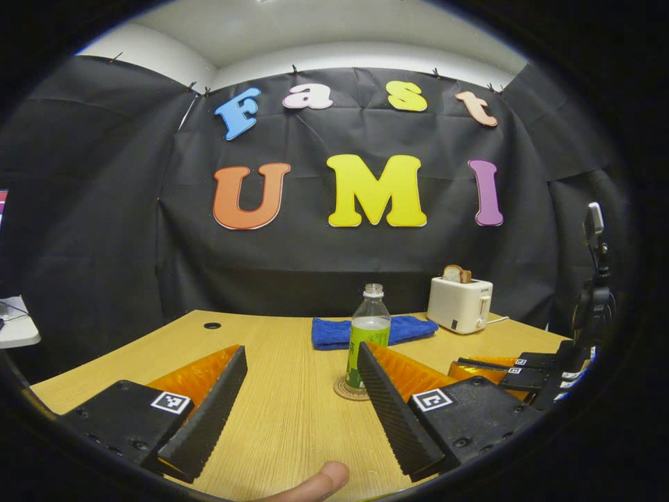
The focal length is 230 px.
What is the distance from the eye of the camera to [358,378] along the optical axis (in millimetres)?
281

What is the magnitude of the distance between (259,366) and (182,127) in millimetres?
1113

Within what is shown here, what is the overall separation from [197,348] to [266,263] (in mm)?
378

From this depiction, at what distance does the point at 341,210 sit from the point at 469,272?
461mm

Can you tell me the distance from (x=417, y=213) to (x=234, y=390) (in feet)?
2.42

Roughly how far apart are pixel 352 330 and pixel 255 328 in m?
0.38

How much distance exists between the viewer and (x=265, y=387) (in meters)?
0.28

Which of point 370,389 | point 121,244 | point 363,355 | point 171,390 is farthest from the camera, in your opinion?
point 121,244

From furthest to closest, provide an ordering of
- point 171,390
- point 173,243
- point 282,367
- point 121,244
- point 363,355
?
point 173,243 > point 121,244 > point 282,367 > point 363,355 > point 171,390

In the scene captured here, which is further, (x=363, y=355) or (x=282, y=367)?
(x=282, y=367)

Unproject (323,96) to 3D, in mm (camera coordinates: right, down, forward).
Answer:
(-15, -763, 753)

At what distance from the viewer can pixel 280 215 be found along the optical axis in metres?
0.71

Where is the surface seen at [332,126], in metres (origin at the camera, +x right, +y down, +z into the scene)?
(0.010, -0.543, 0.738)

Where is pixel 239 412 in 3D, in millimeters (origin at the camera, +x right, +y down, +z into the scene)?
(-115, 247, 203)

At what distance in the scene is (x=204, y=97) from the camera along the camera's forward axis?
0.75 metres

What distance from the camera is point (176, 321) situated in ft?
1.64

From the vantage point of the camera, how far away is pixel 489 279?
2.285 feet

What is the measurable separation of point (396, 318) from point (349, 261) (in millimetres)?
247

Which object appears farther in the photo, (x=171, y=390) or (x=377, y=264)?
(x=377, y=264)

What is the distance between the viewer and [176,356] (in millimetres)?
311

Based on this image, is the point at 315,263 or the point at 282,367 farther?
the point at 315,263

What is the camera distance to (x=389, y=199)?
0.71m

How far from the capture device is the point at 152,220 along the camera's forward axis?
61.1 cm
